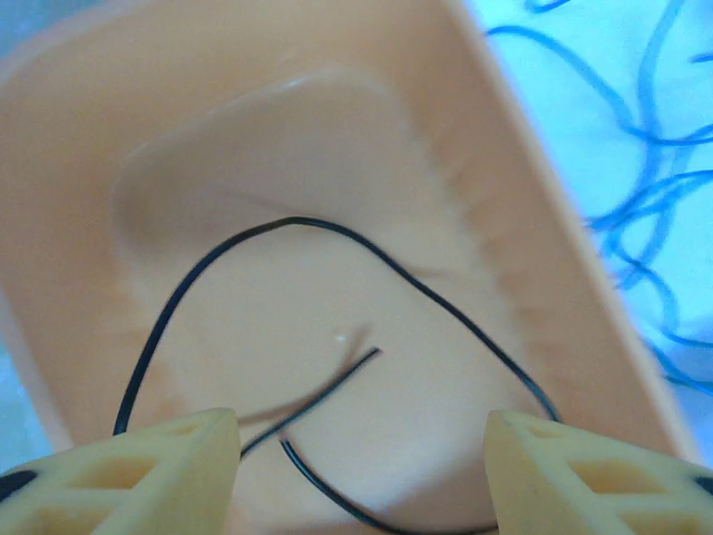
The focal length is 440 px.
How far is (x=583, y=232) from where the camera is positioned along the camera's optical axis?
5.18 inches

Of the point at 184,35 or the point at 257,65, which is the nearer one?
the point at 184,35

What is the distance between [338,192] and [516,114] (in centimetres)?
8.1

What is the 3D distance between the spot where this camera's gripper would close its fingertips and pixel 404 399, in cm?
9.7

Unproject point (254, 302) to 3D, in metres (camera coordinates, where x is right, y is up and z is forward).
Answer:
(-0.043, -0.015, 0.184)

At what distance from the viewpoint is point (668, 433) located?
0.130 meters

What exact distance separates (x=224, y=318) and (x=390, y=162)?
9.7 cm

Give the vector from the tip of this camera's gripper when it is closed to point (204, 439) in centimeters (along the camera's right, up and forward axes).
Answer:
(-2.8, 0.0, -1.9)

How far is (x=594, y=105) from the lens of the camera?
0.206 meters

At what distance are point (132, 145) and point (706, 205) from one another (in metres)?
0.261

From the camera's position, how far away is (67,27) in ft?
0.409

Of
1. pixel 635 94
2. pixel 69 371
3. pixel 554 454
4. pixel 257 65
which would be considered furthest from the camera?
pixel 635 94

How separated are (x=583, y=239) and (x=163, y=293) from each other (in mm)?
157

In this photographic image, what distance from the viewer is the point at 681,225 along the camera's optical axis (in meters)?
0.207

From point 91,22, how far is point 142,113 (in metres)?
0.040

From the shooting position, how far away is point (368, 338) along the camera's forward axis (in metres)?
0.187

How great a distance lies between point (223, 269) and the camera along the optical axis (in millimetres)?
183

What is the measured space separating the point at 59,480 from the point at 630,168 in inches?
9.36

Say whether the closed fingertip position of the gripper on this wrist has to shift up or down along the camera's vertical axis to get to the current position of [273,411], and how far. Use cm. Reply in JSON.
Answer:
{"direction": "down", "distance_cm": 3.0}

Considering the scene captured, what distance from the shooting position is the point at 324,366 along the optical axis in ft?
0.606

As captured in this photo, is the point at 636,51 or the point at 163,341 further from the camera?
the point at 636,51

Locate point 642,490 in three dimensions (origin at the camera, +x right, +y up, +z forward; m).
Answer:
(0.043, -0.034, 0.065)

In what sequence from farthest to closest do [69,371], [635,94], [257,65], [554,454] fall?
[635,94] > [257,65] > [69,371] > [554,454]

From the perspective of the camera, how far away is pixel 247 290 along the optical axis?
7.24 inches

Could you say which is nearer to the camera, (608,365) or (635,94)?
(608,365)

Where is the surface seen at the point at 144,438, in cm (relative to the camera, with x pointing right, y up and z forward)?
(-3.7, -3.0, 7.5)

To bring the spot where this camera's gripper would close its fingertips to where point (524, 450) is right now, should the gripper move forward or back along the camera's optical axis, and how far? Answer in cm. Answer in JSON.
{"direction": "back", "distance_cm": 2.1}
